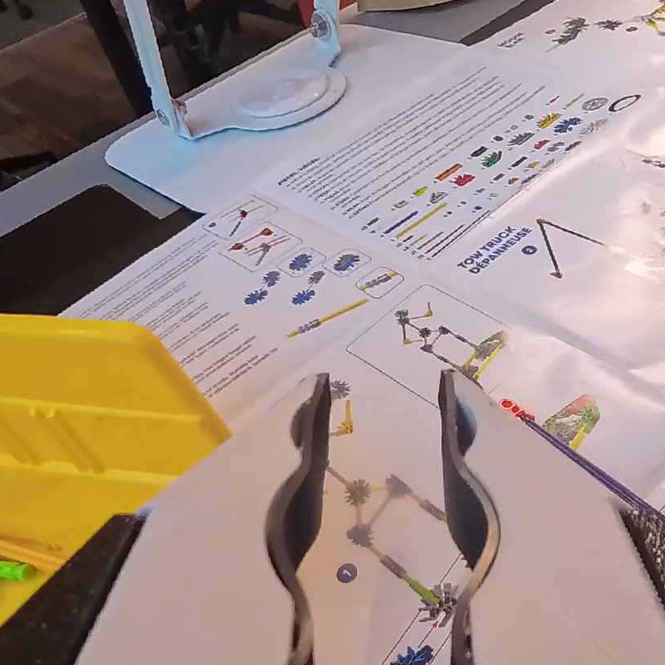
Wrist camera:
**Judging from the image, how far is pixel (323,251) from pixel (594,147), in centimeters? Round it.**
15 cm

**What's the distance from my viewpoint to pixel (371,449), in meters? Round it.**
0.24 m

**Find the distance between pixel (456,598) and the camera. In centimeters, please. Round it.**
19 cm

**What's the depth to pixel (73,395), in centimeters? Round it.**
18 cm

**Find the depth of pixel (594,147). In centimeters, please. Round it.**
35 cm

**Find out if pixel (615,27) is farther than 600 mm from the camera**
no

